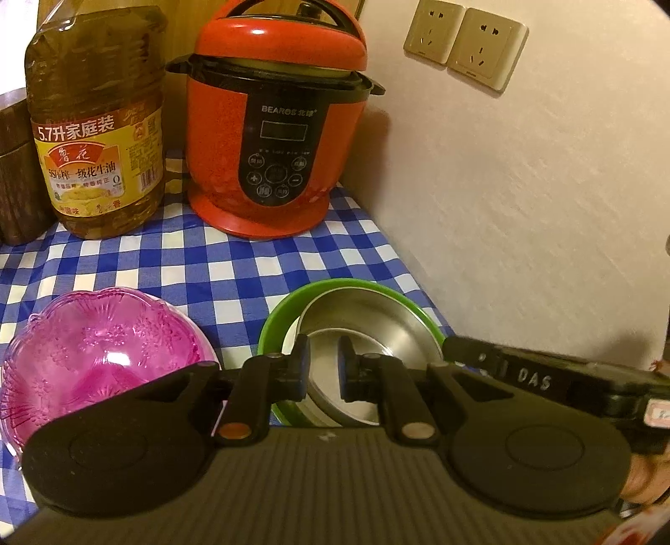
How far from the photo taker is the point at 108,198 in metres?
0.28

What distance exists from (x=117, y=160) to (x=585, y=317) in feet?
1.58

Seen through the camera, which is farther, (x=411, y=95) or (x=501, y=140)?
(x=411, y=95)

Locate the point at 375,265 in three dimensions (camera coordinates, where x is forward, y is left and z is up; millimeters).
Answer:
(399, -64, 0)

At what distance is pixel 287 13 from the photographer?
30.9cm

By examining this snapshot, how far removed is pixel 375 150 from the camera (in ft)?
1.46

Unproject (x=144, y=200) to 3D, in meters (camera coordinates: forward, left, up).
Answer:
(0.328, 0.221, 0.079)

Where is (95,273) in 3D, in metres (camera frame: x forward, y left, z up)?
(0.282, 0.261, -0.009)

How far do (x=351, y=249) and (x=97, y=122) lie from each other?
337mm

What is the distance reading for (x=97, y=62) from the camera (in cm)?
17.9

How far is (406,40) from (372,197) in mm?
245

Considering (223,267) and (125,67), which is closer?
(125,67)

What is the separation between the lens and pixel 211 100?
258 mm

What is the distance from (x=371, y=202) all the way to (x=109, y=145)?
0.37 meters

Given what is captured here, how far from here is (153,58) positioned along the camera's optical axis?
232 millimetres

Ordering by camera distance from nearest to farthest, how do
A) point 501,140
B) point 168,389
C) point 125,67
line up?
1. point 168,389
2. point 125,67
3. point 501,140

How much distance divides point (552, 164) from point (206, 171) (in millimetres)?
354

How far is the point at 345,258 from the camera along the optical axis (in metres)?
0.39

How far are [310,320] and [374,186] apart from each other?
0.966ft

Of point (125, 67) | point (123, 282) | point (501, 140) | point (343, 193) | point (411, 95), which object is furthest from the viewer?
point (343, 193)

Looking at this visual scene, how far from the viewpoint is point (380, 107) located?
0.42 m

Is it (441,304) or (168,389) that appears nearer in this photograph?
(168,389)

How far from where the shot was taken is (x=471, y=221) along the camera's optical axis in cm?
31.9
